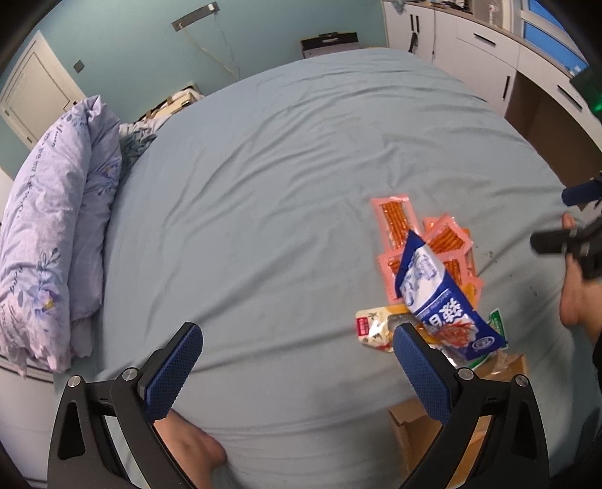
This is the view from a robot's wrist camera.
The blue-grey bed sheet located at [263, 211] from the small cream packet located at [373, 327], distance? Roughly 27.1 cm.
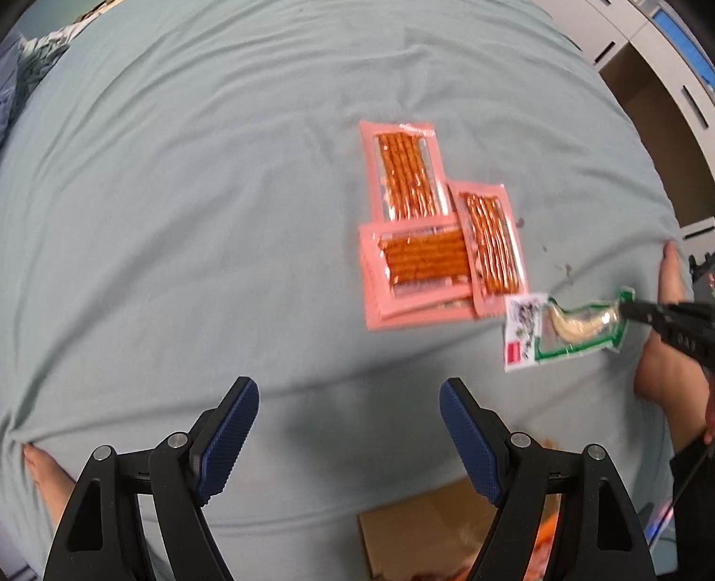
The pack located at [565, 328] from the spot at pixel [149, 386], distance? Roughly 35.8 cm.
